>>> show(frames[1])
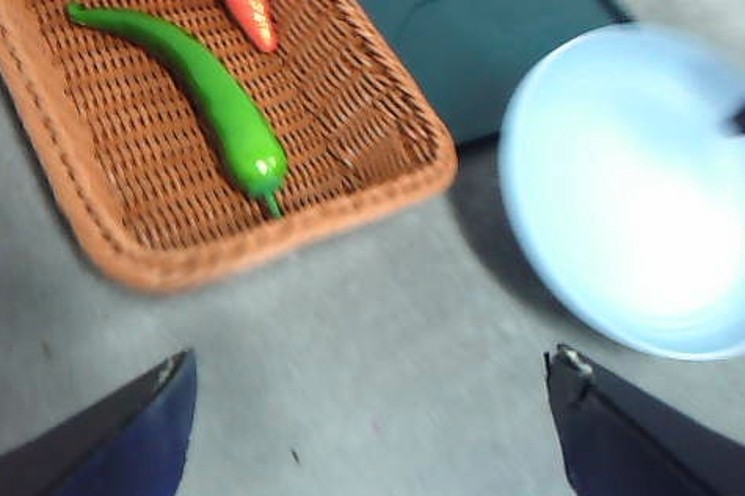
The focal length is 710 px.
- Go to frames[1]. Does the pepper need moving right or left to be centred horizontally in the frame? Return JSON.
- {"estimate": "right"}
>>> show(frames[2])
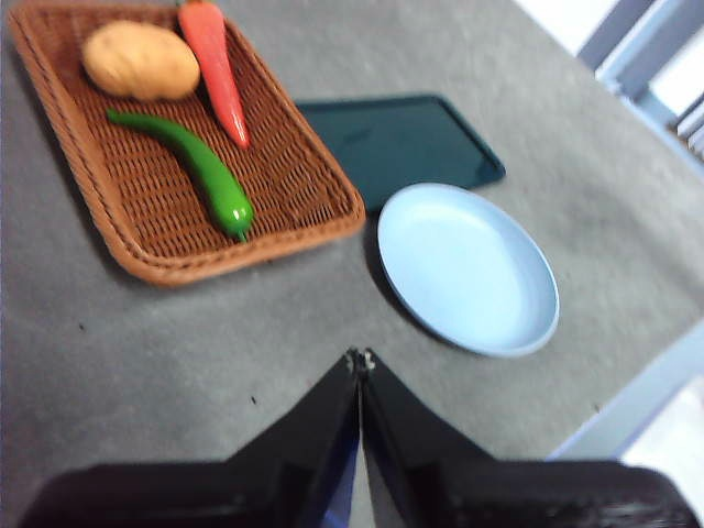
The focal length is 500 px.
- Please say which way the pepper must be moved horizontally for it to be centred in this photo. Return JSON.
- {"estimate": "right"}
